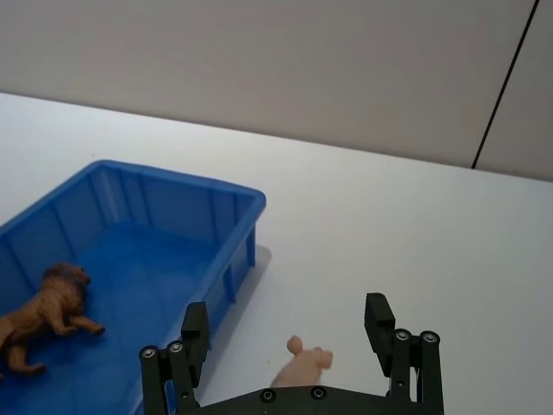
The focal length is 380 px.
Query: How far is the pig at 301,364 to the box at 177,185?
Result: 195 millimetres
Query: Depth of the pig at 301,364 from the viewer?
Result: 231 millimetres
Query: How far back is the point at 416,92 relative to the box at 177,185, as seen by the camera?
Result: 142 millimetres
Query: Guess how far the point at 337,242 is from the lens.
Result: 392 millimetres
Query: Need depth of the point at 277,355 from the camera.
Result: 287 millimetres
